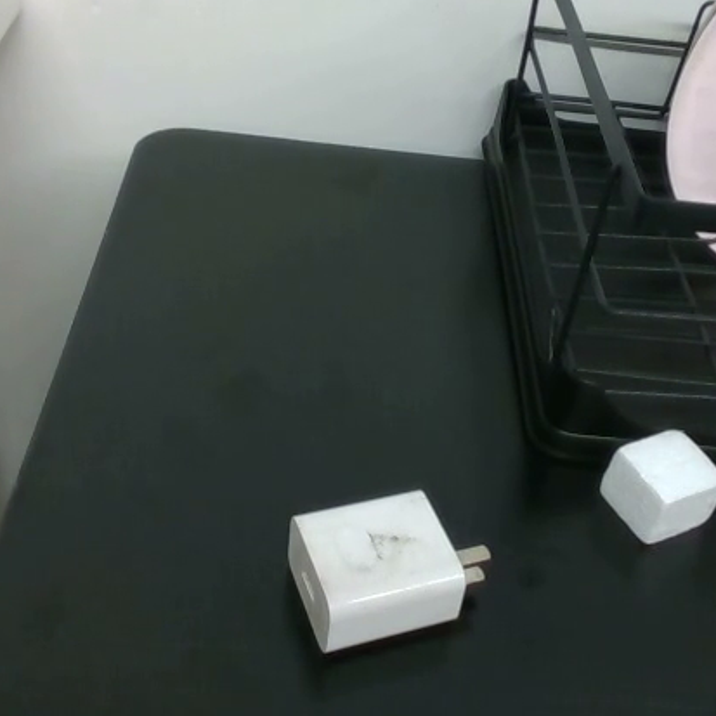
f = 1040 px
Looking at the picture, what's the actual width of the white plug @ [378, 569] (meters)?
Around 0.058 m, I'd say.

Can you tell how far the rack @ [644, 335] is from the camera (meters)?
I'd say 0.528 m.

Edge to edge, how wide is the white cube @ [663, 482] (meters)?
It measures about 0.044 m.

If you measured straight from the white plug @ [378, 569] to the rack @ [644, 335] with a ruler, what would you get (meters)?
Estimated: 0.223 m.

